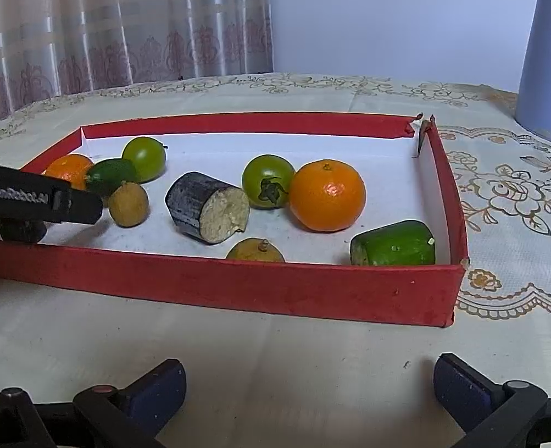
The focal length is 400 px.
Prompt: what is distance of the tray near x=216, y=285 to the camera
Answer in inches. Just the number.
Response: 6.8

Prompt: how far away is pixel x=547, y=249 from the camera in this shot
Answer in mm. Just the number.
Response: 206

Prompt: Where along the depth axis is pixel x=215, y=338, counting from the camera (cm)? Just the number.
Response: 17.1

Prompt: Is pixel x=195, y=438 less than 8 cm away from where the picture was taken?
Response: No

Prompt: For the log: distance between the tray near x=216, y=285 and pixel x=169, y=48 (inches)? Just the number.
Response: 41.2

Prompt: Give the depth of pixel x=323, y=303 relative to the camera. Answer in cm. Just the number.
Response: 16.8

